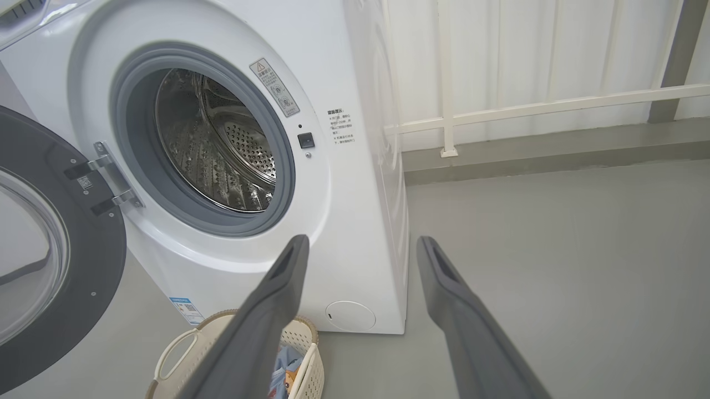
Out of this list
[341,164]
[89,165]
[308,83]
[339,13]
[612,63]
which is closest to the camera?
[339,13]

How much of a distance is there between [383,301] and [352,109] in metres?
0.360

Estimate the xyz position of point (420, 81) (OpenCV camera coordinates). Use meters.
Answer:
(0.270, -0.468, 1.075)

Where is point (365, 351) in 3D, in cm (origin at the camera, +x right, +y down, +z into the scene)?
(2.8, 32.3, 57.9)

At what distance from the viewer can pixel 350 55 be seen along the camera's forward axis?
313 millimetres

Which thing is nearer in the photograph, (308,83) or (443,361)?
(308,83)

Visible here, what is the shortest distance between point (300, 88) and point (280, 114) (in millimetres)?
50

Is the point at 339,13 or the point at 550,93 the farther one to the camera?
the point at 550,93

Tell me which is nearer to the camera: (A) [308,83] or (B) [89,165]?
(A) [308,83]

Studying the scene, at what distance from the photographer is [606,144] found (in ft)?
3.131

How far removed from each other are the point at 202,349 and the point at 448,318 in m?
0.644

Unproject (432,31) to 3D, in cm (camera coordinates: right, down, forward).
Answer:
(29.3, -61.0, 97.2)

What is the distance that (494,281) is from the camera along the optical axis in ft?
2.154

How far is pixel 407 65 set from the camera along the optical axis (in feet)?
3.456

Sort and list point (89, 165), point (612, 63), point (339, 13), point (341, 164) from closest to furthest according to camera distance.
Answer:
point (339, 13) < point (341, 164) < point (89, 165) < point (612, 63)

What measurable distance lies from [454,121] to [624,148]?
586 millimetres

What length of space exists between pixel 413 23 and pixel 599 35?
0.626 m

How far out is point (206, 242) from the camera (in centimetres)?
55.5

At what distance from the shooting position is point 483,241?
78.0 centimetres

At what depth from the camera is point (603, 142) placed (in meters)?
0.973

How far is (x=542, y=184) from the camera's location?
3.141ft

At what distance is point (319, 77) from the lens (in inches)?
13.05

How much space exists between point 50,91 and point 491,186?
1187 mm
